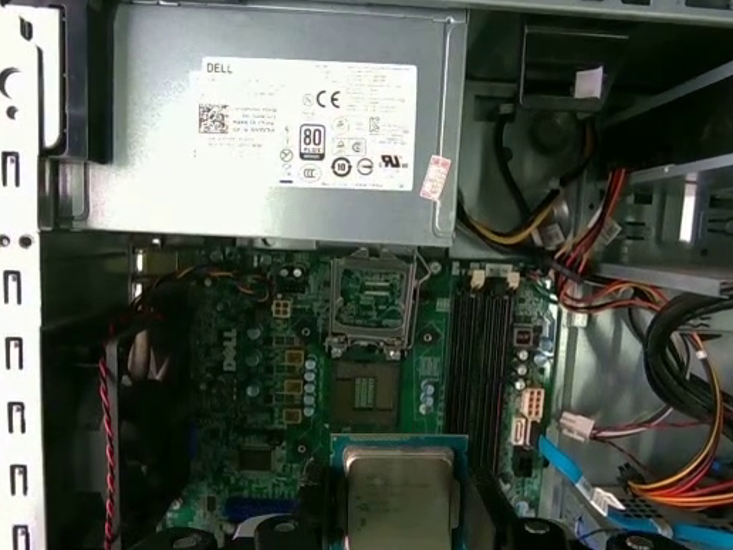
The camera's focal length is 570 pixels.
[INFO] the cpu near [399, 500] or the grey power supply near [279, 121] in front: the cpu
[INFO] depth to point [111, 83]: 8 in
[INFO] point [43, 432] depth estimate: 7 in
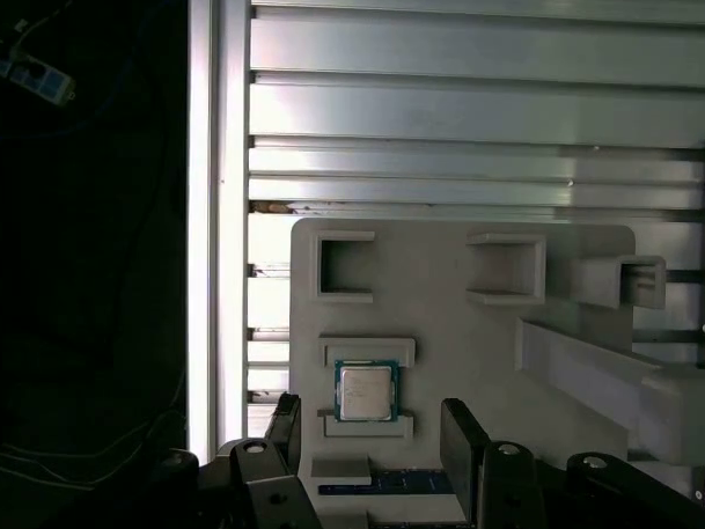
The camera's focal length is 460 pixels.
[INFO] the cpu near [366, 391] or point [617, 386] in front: point [617, 386]
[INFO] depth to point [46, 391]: 44 in
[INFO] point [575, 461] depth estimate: 4 in
